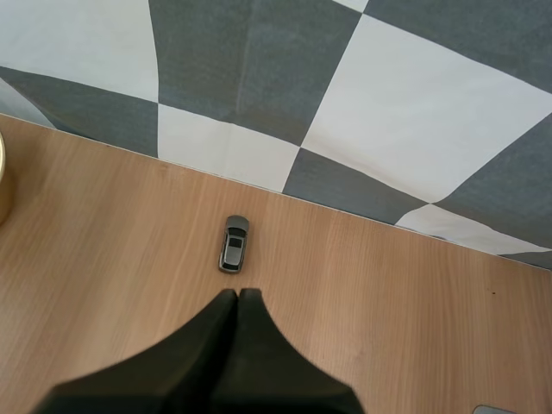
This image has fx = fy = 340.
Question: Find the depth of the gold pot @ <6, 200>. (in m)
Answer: 0.338 m

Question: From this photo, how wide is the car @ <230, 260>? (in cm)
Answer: 2.4 cm

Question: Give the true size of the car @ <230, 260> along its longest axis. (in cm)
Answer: 6.6 cm

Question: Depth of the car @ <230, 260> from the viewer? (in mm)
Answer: 360 mm

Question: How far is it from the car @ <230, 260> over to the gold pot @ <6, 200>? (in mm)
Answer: 237 mm

